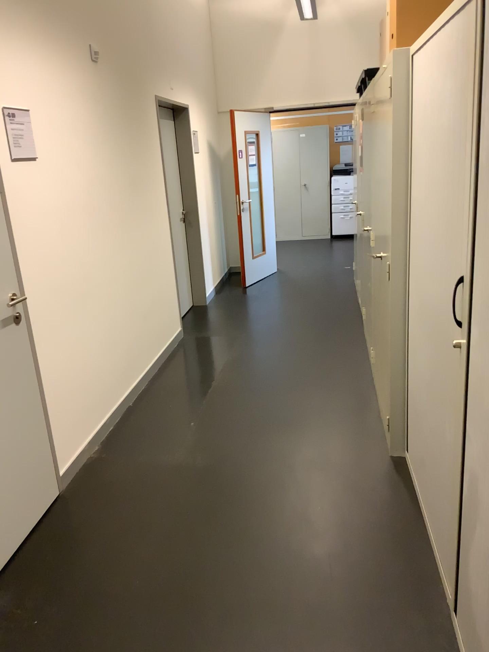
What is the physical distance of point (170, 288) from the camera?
15.6 feet

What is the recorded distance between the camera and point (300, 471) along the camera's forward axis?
2.69 metres

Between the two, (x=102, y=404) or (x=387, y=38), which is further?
(x=102, y=404)

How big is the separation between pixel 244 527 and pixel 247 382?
1.58 metres

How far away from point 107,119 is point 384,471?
8.56 ft

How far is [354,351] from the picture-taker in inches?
167

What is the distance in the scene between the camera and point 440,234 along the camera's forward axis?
167cm

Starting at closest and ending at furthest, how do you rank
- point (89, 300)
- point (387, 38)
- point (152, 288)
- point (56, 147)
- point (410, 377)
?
point (410, 377) < point (387, 38) < point (56, 147) < point (89, 300) < point (152, 288)

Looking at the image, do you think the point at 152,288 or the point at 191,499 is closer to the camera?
the point at 191,499

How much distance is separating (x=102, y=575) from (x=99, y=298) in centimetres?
158

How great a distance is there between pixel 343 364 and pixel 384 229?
1407 mm

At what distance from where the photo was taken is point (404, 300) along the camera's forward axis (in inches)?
99.2

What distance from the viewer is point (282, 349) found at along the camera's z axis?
4.43m

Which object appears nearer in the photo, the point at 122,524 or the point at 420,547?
the point at 420,547

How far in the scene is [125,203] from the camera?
11.9 ft

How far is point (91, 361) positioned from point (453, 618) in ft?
7.11

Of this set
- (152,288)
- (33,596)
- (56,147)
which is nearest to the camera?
(33,596)

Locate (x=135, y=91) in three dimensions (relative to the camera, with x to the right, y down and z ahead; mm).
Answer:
(-787, -1649, 3932)

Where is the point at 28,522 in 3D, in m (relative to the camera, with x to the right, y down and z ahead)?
(-0.92, 0.87, 2.32)

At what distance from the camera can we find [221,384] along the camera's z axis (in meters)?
3.81

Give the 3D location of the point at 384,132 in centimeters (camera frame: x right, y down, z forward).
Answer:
(75, -99, 289)

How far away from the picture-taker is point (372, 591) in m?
1.94

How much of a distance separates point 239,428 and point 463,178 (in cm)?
209
